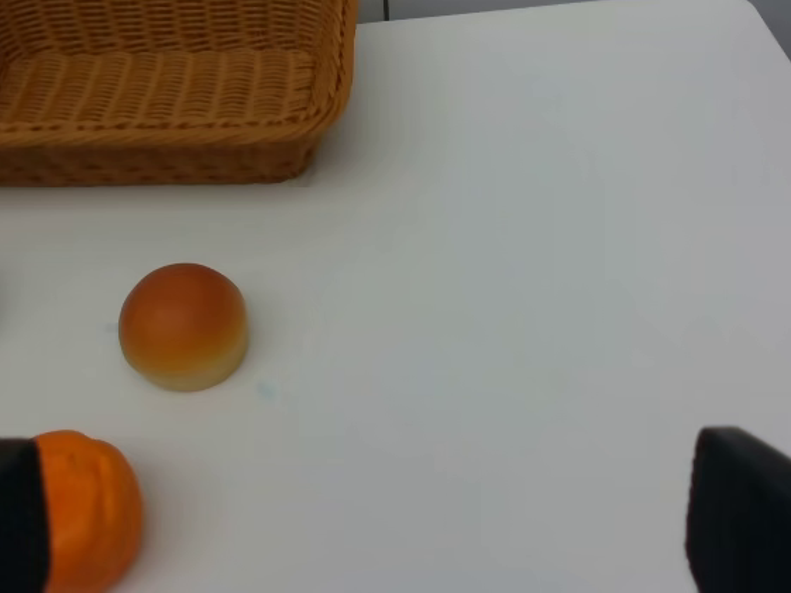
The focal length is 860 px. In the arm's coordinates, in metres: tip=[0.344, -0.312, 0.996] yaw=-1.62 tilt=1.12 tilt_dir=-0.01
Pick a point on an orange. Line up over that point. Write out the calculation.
Orange: at (83, 507)
Spot straight below the gripper: below the image
Error right in the image ≈ -0.115 m
Error up in the image ≈ 0.097 m
Image right, in the arm's axes = (cos(yaw), sin(yaw)) = (cos(-1.62), sin(-1.62)) = (-0.049, -0.999)
Image up, in the arm's axes = (-sin(yaw), cos(yaw)) = (0.999, -0.049)
Move = error right · image right + error up · image up = -0.115 · (-0.049, -0.999) + 0.097 · (0.999, -0.049) = (0.103, 0.110) m
Target = tip + move = (0.344, -0.312) + (0.103, 0.110) = (0.447, -0.202) m
Length of the move = √(0.103² + 0.110²) = 0.151 m
Lined up before the move (within 0.02 m)? 0.151 ≥ 0.02, so no
